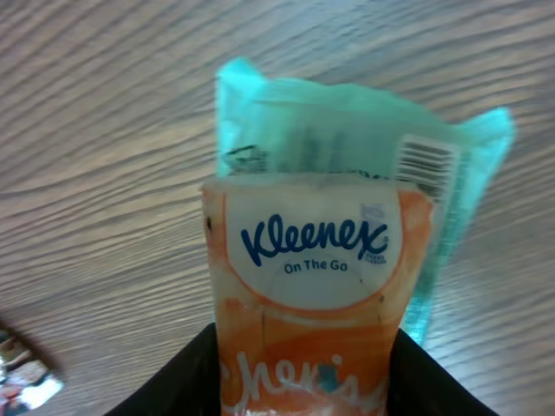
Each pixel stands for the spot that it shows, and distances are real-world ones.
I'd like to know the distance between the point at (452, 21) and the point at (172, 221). 185mm.
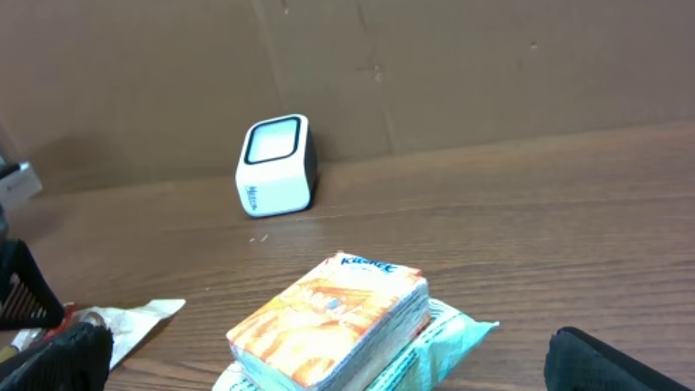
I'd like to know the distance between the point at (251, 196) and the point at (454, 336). 394mm.
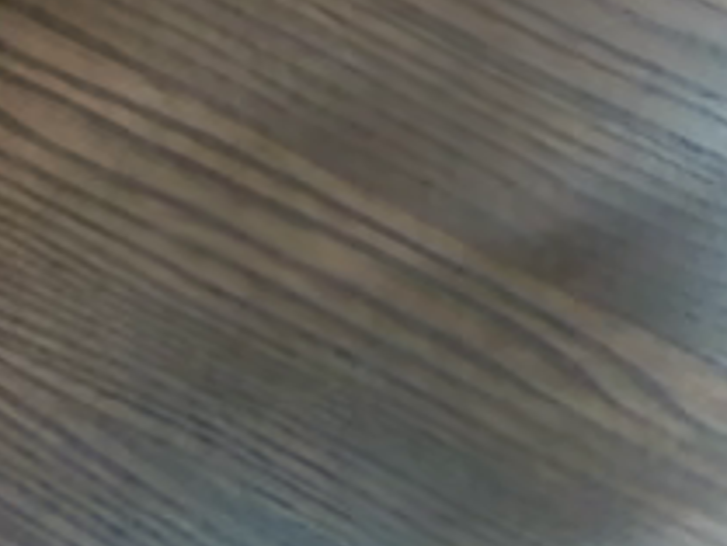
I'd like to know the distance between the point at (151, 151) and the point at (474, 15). 75mm.
